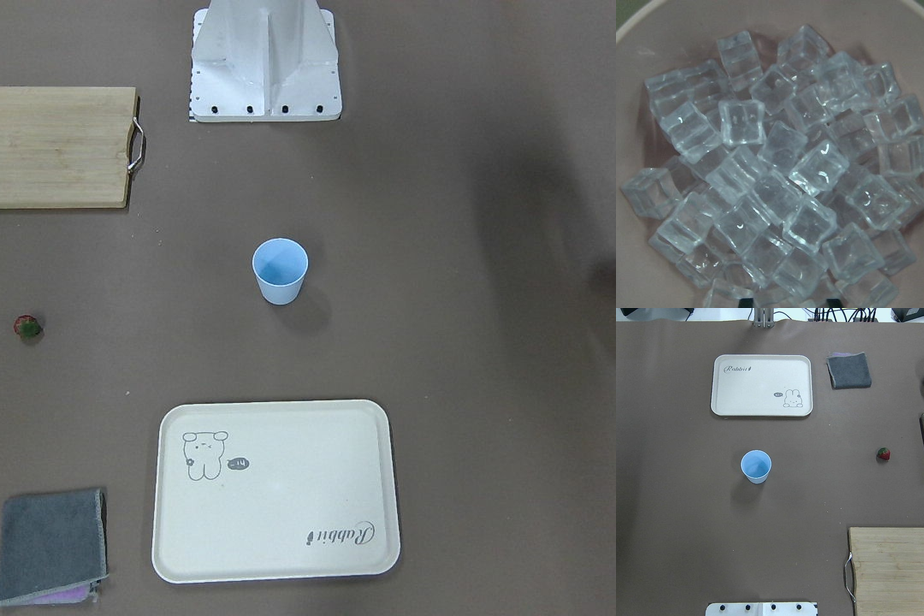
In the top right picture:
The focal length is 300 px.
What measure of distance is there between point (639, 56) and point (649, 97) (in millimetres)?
25

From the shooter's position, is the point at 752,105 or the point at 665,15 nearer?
the point at 665,15

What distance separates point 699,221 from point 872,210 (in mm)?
95

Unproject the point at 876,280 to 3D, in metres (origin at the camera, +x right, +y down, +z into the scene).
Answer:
(0.059, 0.070, 0.165)

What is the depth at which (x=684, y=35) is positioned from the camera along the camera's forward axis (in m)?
0.148

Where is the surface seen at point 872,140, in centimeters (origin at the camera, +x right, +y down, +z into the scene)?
(5.7, -0.8, 16.8)

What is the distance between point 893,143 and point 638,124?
0.142 m

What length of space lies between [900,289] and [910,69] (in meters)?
0.120

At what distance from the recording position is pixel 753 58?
0.545ft

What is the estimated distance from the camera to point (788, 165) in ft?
0.529

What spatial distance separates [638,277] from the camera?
15.4 centimetres

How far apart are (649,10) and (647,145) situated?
7.9cm

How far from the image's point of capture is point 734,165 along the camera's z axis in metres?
0.162

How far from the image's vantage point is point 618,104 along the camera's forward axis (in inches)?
5.75

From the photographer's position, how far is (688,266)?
172mm

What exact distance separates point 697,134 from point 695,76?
1.30 inches

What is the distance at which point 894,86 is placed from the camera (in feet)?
0.530

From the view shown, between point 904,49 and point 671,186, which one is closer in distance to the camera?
point 904,49

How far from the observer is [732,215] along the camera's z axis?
163mm

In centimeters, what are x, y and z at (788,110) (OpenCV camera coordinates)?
(1.1, -2.4, 16.7)
